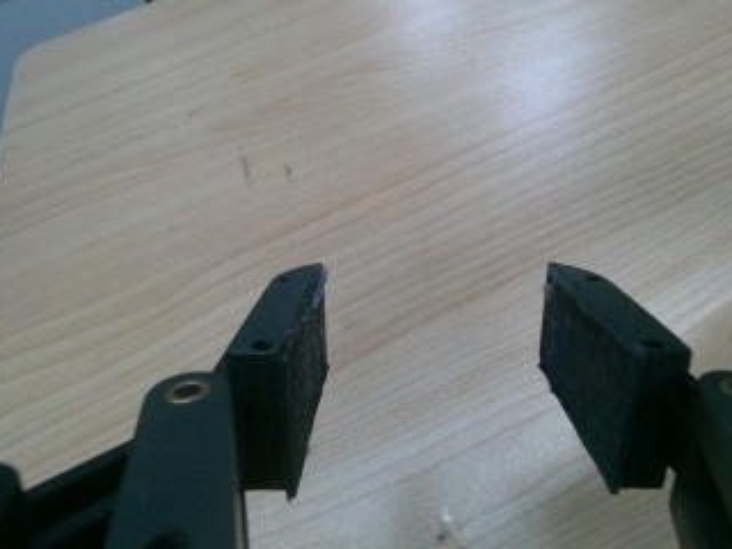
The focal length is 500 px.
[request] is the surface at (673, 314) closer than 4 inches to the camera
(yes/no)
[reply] No
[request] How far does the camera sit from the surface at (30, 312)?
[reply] From the look of it, the surface at (30, 312) is 9 inches from the camera.
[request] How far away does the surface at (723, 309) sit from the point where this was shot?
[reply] The camera is separated from the surface at (723, 309) by 6 inches.
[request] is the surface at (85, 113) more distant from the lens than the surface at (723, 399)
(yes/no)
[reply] Yes
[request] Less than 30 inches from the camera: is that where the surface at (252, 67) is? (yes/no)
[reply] Yes
